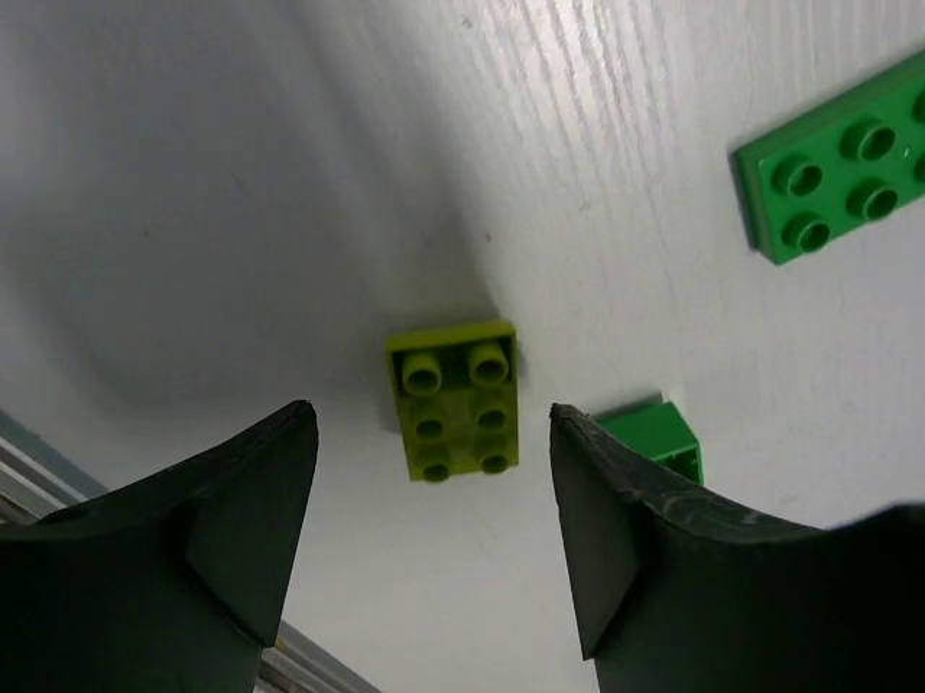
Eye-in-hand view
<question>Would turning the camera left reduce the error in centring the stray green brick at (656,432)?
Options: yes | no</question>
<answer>no</answer>
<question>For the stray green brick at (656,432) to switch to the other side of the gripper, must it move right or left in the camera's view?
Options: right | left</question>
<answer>left</answer>
